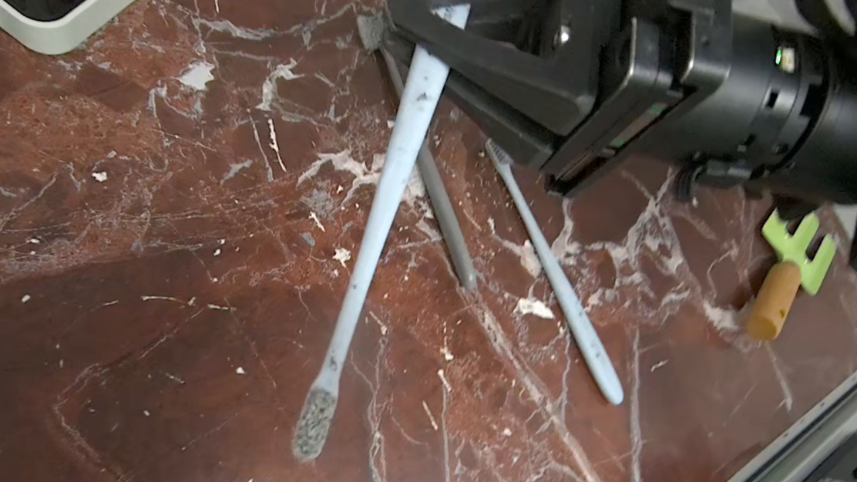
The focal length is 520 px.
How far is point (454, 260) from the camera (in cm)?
31.8
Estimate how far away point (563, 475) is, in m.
0.31
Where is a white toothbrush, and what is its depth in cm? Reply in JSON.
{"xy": [428, 69], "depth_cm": 19.1}
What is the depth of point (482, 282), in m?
0.33
